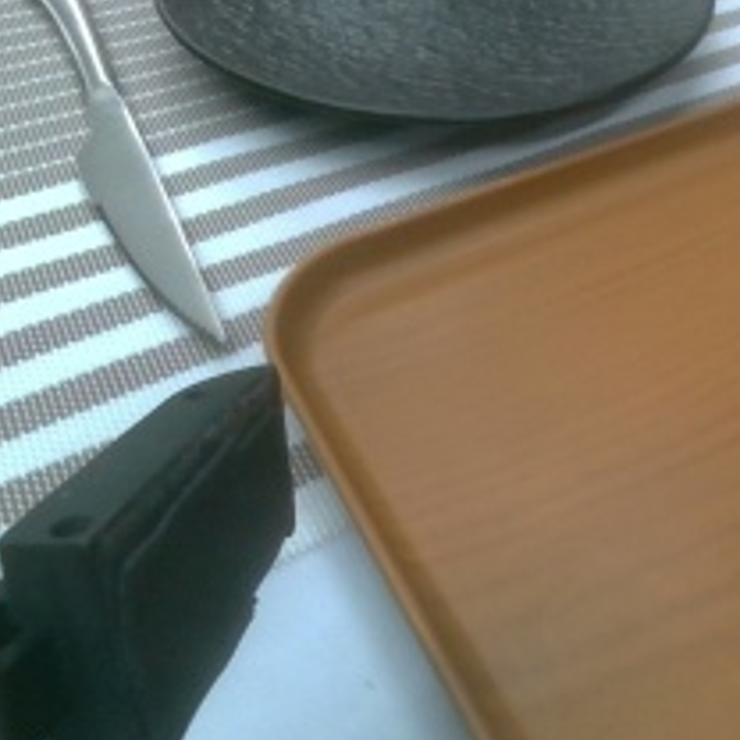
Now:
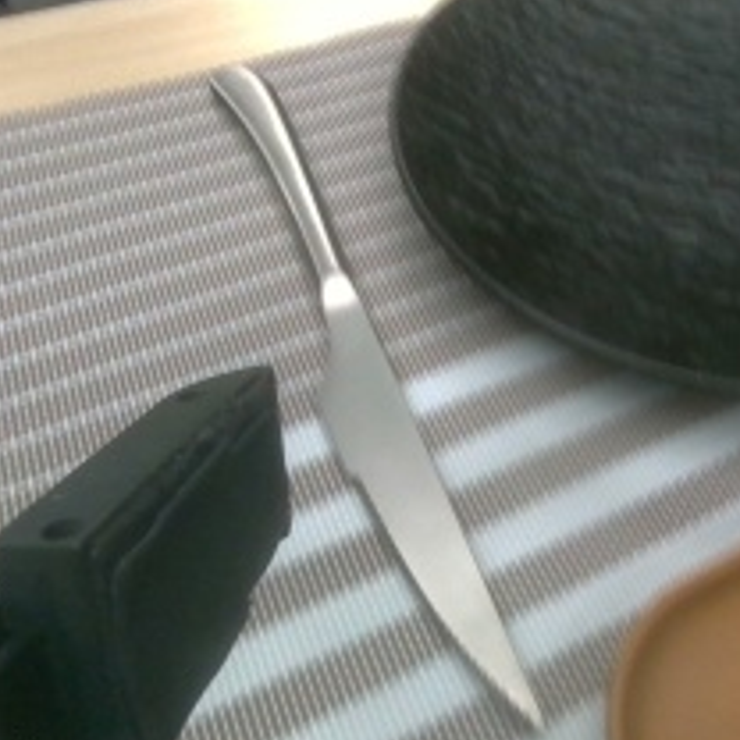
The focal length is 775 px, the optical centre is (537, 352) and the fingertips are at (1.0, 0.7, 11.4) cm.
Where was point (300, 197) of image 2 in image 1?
[82, 42]
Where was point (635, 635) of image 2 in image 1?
[287, 281]
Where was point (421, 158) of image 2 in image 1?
[179, 0]
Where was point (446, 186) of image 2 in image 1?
[200, 17]
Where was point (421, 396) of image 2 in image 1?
[169, 163]
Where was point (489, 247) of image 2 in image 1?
[232, 53]
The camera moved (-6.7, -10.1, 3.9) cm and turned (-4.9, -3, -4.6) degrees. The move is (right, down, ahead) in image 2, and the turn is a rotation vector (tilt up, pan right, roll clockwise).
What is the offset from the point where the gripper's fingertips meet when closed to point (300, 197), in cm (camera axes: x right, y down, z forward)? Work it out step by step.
In image 1: (82, 42)
Lens distortion: small
With the camera's turn undone = (82, 42) rotated by (4.9, 3, 4.6) degrees = (147, -62)
Shift in y = -62 - 197 = -259 px
Pixels from centre = -62 - 352 = -414 px
Depth = (focal length * move down - pixels from centre * move ahead) / shift = (775 * (-10.1) - (-414) * 3.9) / (-259) = (-7827.5 - (-1614.6)) / (-259) = -6212.9 / (-259) = 24.0 cm
Right of the camera = (x - centre x) * depth / focal length = (300 - 537) * 24.0 / 775 = -7.3 cm
Down from the camera = (y - centre y) * depth / focal length = (197 - 352) * 24.0 / 775 = -4.8 cm
From the fingertips = (right, down, depth) - fingertips = (-7.3, -4.8, 24.0) - (1.0, 0.7, 11.4) = (-8.3, -5.5, 12.6) cm
If I closed now, would that point be between the fingertips? no
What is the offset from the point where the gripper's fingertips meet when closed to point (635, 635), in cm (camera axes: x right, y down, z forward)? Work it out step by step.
In image 1: (287, 281)
Lens distortion: small
With the camera's turn undone = (287, 281) rotated by (4.9, 3, 4.6) degrees = (337, 197)
Shift in y = 197 - 635 = -438 px
Pixels from centre = 197 - 352 = -155 px
Depth = (focal length * move down - pixels from centre * move ahead) / shift = (775 * (-10.1) - (-155) * 3.9) / (-438) = (-7827.5 - (-604.5)) / (-438) = -7223 / (-438) = 16.5 cm
Right of the camera = (x - centre x) * depth / focal length = (635 - 537) * 16.5 / 775 = 2.1 cm
Down from the camera = (y - centre y) * depth / focal length = (635 - 352) * 16.5 / 775 = 6.0 cm
From the fingertips = (right, down, depth) - fingertips = (2.1, 6.0, 16.5) - (1.0, 0.7, 11.4) = (1.1, 5.3, 5.1) cm
If I closed now, would that point be between the fingertips? no
